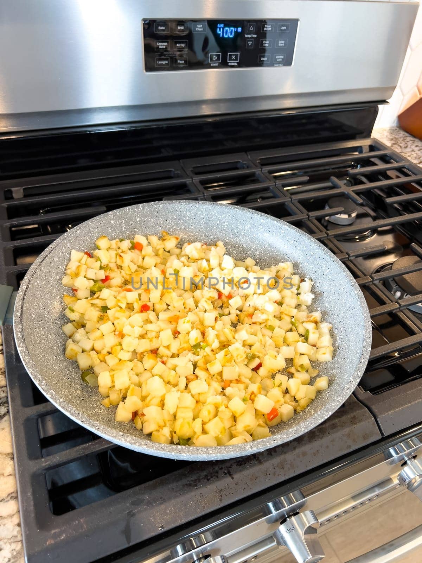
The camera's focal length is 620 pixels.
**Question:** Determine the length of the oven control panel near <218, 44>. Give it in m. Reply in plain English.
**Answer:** At its longest, the oven control panel near <218, 44> measures roughly 0.30 m.

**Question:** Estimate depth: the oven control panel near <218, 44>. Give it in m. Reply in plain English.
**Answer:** From where the picture was taken, the oven control panel near <218, 44> is about 1.21 m away.

